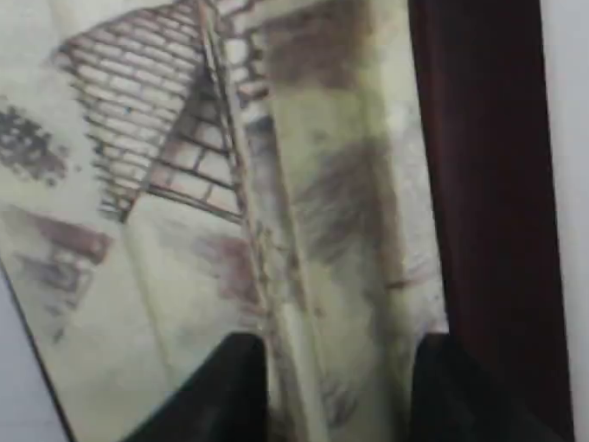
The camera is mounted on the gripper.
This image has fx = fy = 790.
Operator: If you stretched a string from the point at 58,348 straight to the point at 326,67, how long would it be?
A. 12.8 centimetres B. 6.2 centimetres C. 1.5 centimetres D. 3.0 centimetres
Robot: B
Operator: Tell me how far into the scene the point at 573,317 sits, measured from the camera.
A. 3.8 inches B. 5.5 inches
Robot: B
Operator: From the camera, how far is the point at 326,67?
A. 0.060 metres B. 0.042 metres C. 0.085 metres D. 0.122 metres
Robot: D
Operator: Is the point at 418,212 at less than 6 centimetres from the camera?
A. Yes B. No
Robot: B
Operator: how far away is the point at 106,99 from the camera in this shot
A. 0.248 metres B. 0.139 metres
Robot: B
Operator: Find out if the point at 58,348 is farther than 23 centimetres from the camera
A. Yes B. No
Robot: B
